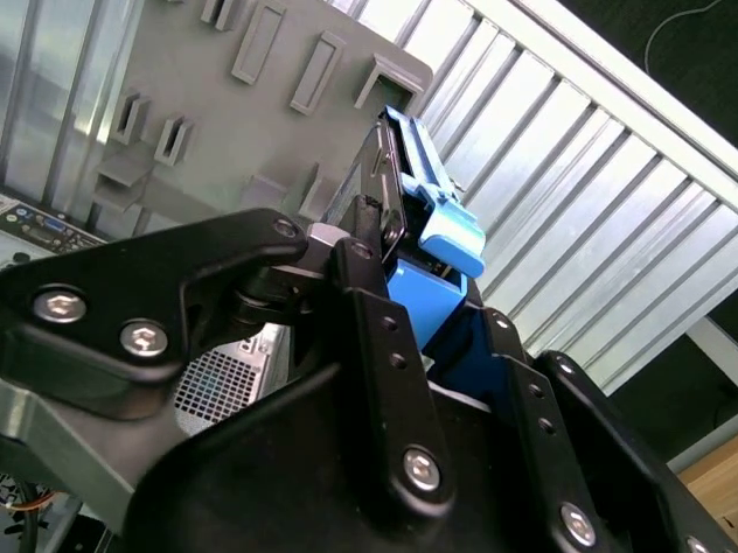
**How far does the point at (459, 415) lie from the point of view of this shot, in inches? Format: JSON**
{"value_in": 3.5}

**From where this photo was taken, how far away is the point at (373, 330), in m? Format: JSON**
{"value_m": 0.086}

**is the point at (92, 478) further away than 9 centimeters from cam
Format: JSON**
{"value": false}

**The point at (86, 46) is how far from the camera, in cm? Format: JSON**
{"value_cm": 34.5}

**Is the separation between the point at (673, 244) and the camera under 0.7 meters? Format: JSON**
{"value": true}

